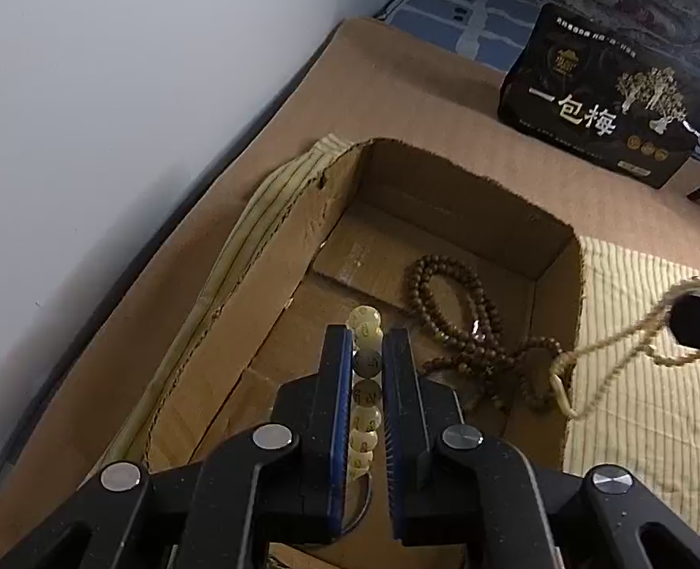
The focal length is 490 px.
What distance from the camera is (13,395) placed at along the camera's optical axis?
0.740 ft

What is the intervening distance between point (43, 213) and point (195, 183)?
0.556 ft

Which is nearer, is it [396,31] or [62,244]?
[62,244]

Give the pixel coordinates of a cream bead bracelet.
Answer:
(366, 407)

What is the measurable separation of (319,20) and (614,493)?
0.53 m

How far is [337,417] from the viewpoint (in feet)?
0.29

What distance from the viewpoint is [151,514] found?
0.07 metres

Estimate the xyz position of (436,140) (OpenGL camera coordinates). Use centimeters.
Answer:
(8.4, 13.8, -45.2)

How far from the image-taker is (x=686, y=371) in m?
0.33

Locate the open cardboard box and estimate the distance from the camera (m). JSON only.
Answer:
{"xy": [552, 233], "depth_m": 0.313}

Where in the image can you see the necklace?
(623, 360)

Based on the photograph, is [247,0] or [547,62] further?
[547,62]

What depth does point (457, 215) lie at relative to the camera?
1.112 ft

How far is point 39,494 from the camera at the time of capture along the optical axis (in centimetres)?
20.1

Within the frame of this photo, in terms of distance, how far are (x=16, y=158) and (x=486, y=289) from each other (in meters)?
0.30

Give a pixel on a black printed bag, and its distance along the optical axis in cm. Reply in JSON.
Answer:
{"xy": [607, 115], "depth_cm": 45.9}

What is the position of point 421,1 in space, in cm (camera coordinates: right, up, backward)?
(12.8, 50.6, -76.4)

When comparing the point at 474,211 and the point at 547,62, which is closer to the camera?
the point at 474,211

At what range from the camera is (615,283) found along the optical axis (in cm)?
37.9

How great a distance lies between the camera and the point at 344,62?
501 mm

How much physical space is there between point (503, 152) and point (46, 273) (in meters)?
0.42
